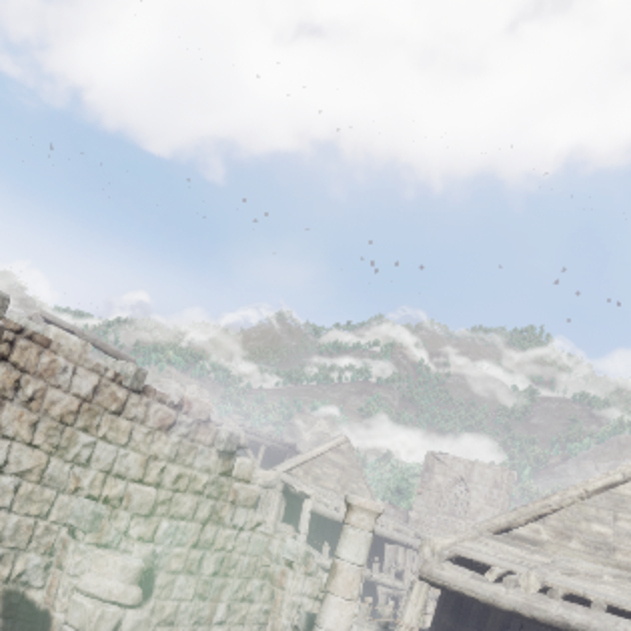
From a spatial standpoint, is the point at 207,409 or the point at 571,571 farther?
the point at 571,571

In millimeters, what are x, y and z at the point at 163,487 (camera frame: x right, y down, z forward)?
(-2426, 2736, 9771)

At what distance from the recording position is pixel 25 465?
7.85 meters

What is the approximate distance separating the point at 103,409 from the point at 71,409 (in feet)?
1.78

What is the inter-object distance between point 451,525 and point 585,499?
32025 millimetres

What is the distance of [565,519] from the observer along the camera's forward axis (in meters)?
15.4

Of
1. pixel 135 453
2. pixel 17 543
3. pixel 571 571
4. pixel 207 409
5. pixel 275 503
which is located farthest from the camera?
pixel 275 503

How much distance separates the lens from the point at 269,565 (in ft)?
40.7

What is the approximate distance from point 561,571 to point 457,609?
295 centimetres

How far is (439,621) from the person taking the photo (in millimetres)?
15237

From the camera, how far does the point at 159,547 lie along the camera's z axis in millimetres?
9748

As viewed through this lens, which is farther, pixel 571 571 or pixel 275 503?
pixel 275 503

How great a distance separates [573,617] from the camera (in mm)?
12191

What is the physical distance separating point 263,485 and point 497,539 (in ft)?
53.9

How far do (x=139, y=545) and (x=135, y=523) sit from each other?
431 millimetres

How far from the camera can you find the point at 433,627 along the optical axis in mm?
15242

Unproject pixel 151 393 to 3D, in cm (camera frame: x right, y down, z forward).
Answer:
(-255, 123, 955)

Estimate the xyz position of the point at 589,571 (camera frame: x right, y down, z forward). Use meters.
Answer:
(5.75, 5.52, 14.10)

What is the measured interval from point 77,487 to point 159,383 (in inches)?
85.4

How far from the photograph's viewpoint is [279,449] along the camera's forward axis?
5441cm

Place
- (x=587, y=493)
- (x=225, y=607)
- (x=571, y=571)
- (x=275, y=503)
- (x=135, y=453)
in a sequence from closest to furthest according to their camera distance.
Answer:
(x=135, y=453), (x=225, y=607), (x=571, y=571), (x=587, y=493), (x=275, y=503)

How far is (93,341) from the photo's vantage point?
2738cm

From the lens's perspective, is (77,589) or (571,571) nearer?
(77,589)
